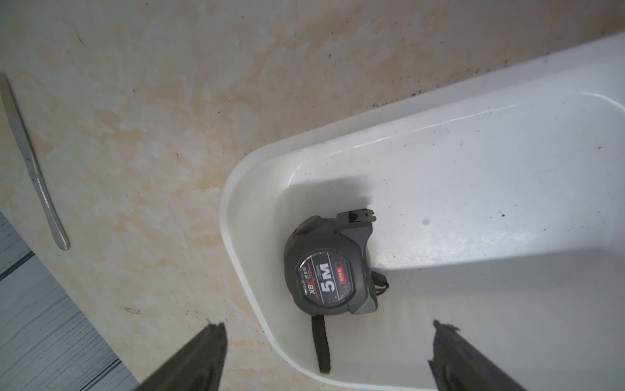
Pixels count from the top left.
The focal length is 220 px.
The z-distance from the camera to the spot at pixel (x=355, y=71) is 13.7 centimeters.
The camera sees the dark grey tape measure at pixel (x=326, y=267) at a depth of 14.8 centimeters.
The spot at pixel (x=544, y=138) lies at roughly 12.8 centimeters from the camera.
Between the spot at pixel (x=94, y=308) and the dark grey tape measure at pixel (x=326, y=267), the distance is 40.8 centimeters.
